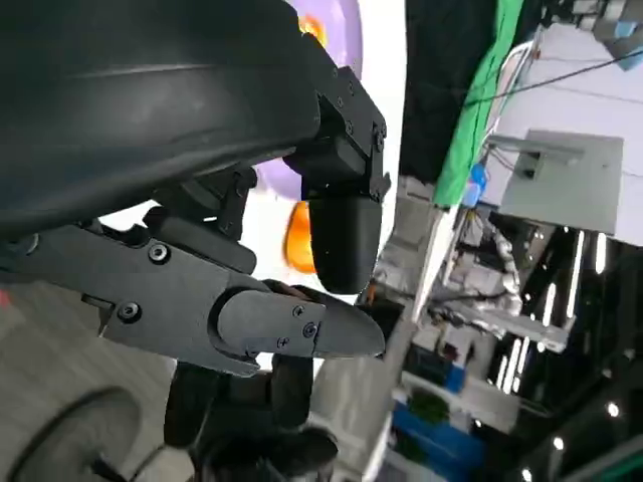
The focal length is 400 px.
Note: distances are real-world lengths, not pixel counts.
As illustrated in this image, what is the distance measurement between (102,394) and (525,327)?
207.1 cm

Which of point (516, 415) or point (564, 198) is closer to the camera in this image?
point (564, 198)

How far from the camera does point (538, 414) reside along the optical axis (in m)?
4.050

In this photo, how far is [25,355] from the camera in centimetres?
91.9

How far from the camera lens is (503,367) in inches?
170.00

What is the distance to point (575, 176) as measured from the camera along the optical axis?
1.277 metres

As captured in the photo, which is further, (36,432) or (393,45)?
(36,432)

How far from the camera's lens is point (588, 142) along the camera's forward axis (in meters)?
1.331

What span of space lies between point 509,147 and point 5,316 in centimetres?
150.3

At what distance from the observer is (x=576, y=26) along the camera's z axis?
1.074 m

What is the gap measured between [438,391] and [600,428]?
1.535 m

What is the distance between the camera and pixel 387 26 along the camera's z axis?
49.6 centimetres

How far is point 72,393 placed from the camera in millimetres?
1061

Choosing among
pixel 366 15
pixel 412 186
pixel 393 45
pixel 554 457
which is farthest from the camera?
pixel 554 457

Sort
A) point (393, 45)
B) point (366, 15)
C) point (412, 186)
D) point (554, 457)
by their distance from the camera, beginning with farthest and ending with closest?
1. point (554, 457)
2. point (412, 186)
3. point (393, 45)
4. point (366, 15)

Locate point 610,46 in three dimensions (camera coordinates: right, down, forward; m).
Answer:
(0.820, -0.570, 1.132)

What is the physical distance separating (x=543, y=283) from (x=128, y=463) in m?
4.140

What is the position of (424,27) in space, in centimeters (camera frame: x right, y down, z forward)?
(19.0, -42.0, 76.3)

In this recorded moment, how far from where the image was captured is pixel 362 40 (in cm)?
39.4

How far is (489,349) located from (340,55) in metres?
4.500

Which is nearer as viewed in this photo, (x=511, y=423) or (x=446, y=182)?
(x=446, y=182)

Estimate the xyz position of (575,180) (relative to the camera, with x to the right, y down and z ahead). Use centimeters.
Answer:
(80.3, -20.3, 126.8)

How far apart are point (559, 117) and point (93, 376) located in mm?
2040
